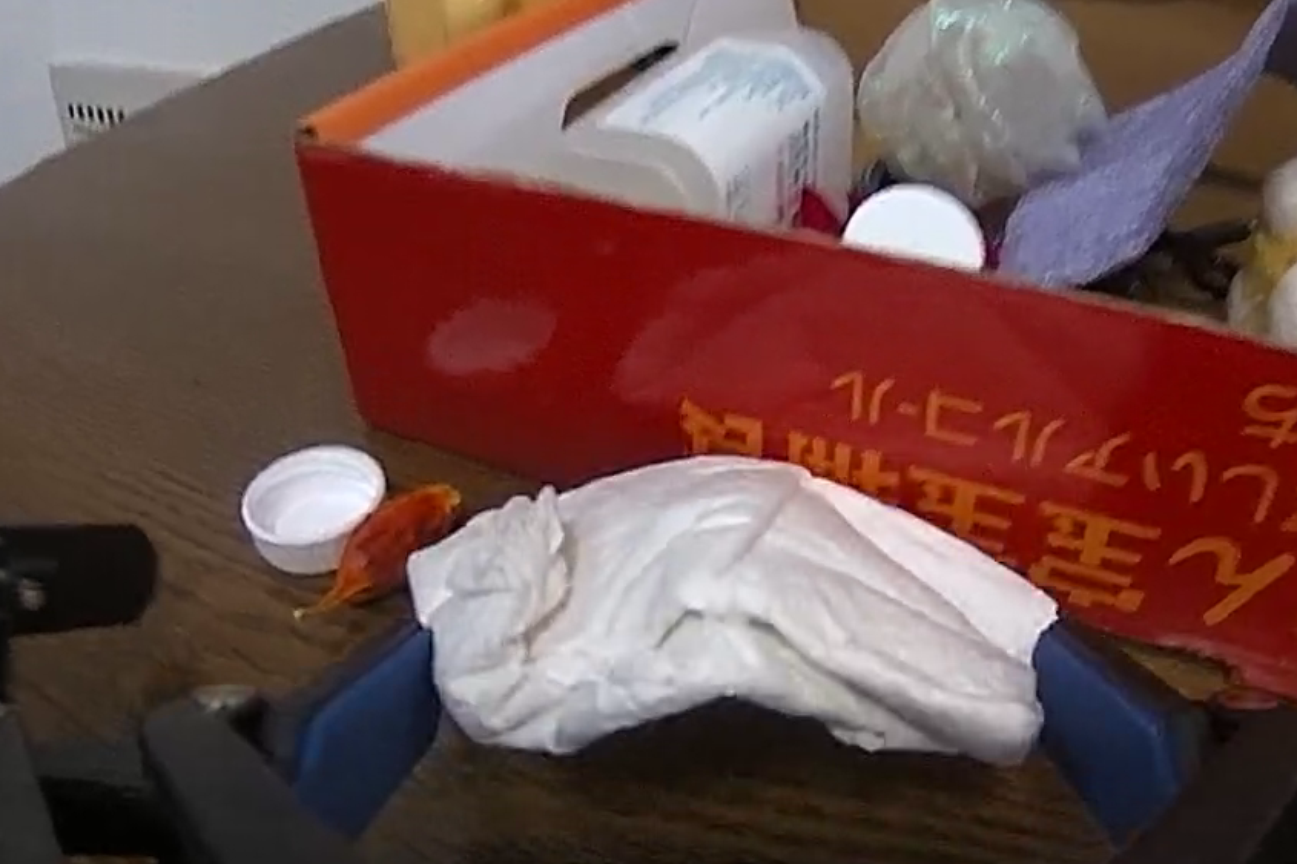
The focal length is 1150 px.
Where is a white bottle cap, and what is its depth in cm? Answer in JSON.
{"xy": [903, 212], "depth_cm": 23.1}
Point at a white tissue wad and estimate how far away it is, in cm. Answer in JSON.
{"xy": [646, 593], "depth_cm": 13.7}
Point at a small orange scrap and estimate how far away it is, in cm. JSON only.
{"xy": [373, 537], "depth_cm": 20.4}
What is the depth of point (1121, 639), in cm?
18.7
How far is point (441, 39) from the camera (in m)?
0.44
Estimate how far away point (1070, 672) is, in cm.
11.7
